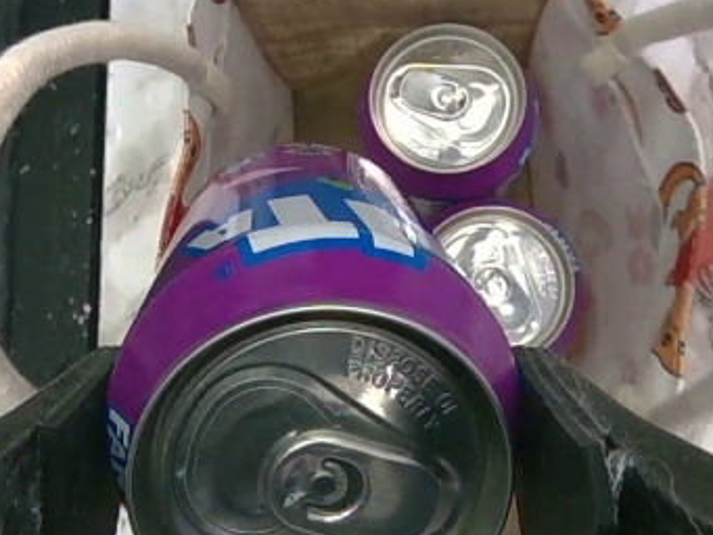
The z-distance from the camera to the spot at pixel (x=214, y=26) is 11 inches.
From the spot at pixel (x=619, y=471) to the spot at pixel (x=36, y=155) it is 15 inches.
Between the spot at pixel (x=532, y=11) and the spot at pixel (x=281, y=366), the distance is 9 inches.
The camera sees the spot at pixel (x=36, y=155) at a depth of 16 inches.
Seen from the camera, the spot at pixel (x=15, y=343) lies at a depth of 16 inches.
